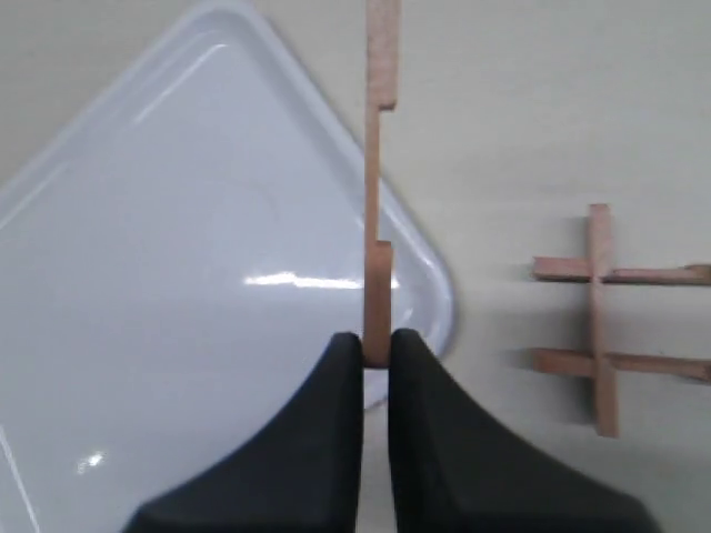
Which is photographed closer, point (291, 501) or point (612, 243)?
point (291, 501)

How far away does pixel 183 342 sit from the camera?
260mm

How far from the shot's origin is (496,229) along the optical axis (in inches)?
8.69

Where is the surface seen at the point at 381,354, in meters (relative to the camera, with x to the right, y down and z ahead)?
(0.005, 0.022, 0.109)

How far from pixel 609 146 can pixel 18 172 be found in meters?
0.29

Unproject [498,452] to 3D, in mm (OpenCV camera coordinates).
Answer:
(18, 26, 69)

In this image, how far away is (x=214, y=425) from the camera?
250 millimetres

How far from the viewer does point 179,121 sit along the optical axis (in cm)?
27.4

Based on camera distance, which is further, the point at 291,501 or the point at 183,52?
the point at 183,52

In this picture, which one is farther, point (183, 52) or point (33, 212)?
point (33, 212)

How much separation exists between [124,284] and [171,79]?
0.346ft

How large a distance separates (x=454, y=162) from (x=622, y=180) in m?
0.06

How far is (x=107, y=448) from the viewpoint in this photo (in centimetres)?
26.7

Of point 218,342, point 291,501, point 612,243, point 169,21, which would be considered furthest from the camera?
point 169,21

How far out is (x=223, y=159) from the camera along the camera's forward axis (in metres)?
0.26

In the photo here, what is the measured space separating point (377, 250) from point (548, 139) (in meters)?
0.14

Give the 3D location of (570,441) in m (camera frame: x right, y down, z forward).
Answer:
(0.080, 0.073, 0.204)

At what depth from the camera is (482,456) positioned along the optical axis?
68 mm

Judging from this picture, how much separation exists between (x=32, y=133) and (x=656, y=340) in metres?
0.32

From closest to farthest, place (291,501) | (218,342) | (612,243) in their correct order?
(291,501), (612,243), (218,342)

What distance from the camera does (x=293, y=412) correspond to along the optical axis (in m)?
0.08

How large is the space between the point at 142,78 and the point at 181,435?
17.6 cm

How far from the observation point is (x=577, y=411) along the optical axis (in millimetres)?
205
